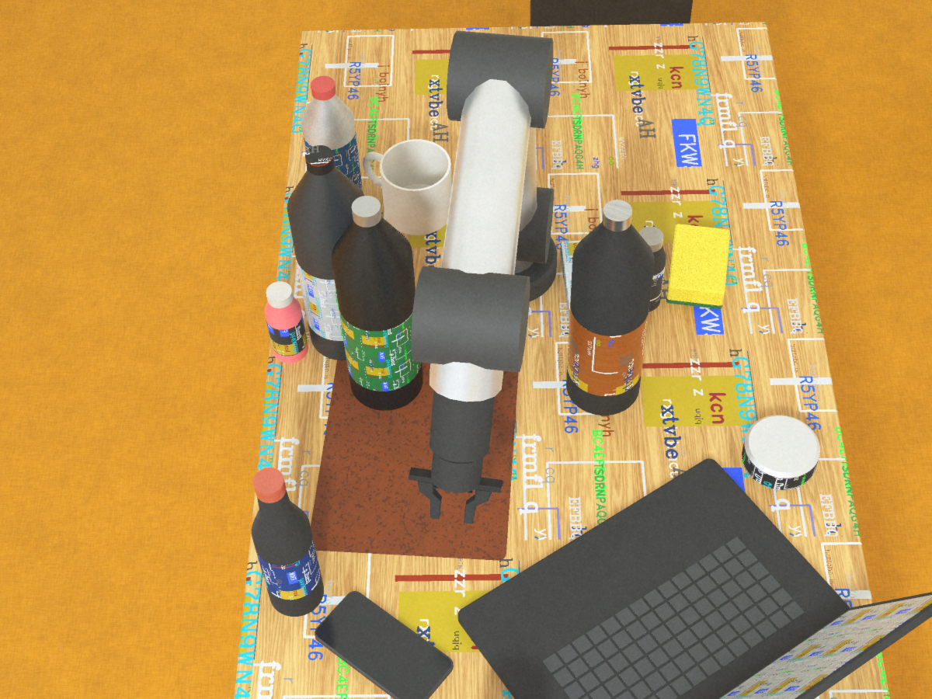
<question>distance from camera to the bottle at (609, 314)?
A) 5.11 metres B) 1.57 metres C) 2.84 metres</question>
<answer>B)</answer>
<question>distance from camera to the sponge at (698, 266)?
A) 1.82 metres B) 17.39 metres C) 8.19 metres D) 3.86 metres</question>
<answer>A)</answer>
<question>distance from camera to the phone at (383, 648)?
A) 1.55 metres B) 0.24 metres C) 0.45 metres D) 0.83 metres</question>
<answer>A)</answer>
<question>distance from camera to point (470, 177)?
A) 2.25 metres B) 1.43 metres C) 3.55 metres</question>
<answer>B)</answer>
